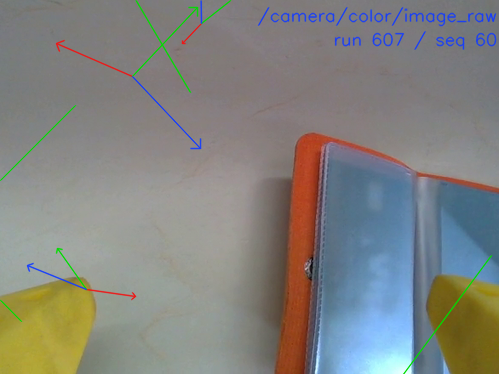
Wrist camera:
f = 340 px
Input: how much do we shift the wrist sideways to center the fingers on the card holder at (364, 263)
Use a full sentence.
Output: The left/right displacement of the card holder at (364, 263) relative to the tool tip is 4.0 centimetres right.
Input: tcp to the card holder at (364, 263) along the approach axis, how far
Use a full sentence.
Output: The remaining forward travel before the fingers are even with the card holder at (364, 263) is 3.0 centimetres.
